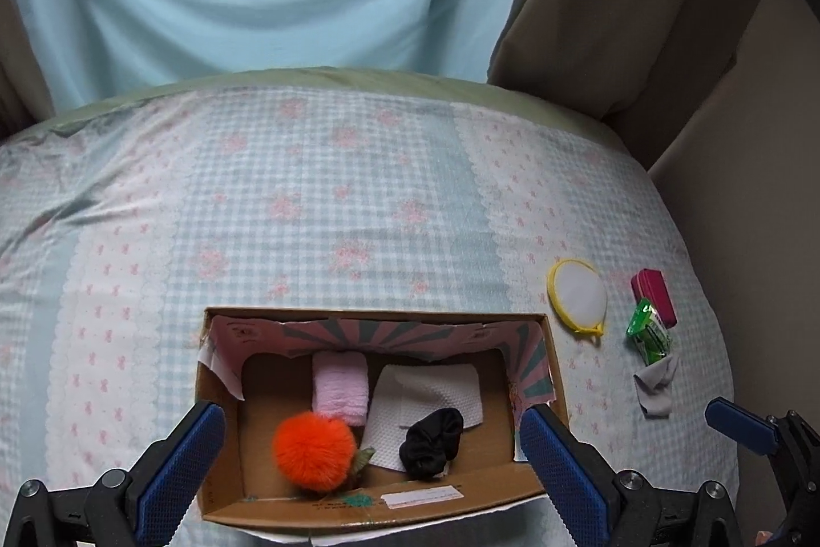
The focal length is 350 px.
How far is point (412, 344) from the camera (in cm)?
34.7
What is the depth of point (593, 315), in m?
0.43
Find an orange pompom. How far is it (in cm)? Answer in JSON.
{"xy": [314, 451], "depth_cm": 27.3}
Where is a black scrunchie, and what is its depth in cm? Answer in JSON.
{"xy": [429, 442], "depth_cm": 31.6}
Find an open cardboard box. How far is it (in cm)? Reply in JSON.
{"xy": [494, 484], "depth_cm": 28.2}
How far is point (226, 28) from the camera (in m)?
0.61
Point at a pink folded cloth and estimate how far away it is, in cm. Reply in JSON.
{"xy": [341, 388], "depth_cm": 31.8}
